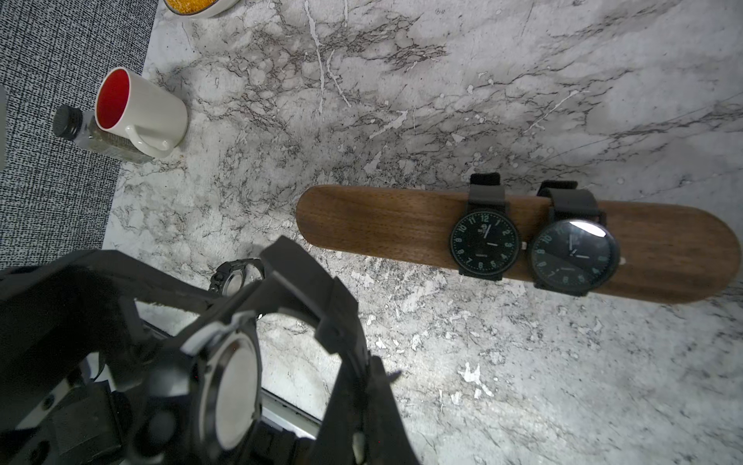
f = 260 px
### How long would the watch at column 483, row 241 be if I held it up to a ruler? A rough figure will do.
6 cm

### How far is the watch at column 483, row 241 located from the brown wooden stand at column 377, row 226? A rough figure will do.
7 cm

### the brown wooden stand vs the watch at column 483, row 241, which is further away
The brown wooden stand

